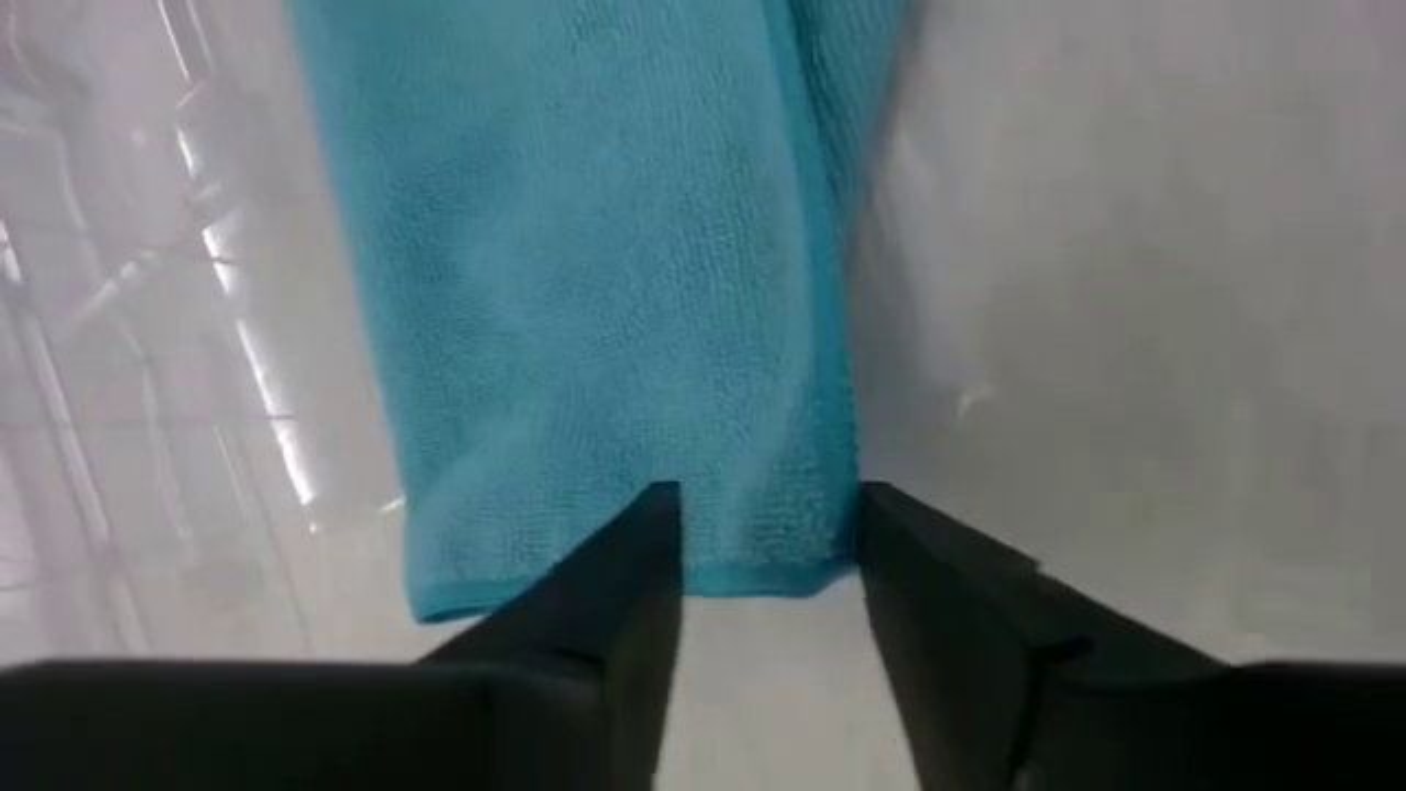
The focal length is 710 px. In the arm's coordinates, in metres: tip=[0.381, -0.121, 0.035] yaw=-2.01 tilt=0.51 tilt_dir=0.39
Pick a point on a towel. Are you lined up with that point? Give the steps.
Towel: pixel (594, 152)
Going straight down, the gripper lands at: (799, 511)
Gap right in the image ≈ -0.047 m
Gap up in the image ≈ 0.070 m
Image right, in the arm's axes = (cos(yaw), sin(yaw)) = (cos(-2.01), sin(-2.01)) = (-0.425, -0.905)
Image up, in the arm's axes = (-sin(yaw), cos(yaw)) = (0.905, -0.425)
Move = gap right · image right + gap up · image up = -0.047 · (-0.425, -0.905) + 0.070 · (0.905, -0.425) = (0.083, 0.013) m
Target = tip + move = (0.381, -0.121) + (0.083, 0.013) = (0.464, -0.108) m
Distance to move = √(0.083² + 0.013²) = 0.084 m
Lined up (within 0.02 m)? 0.084 ≥ 0.02, so no
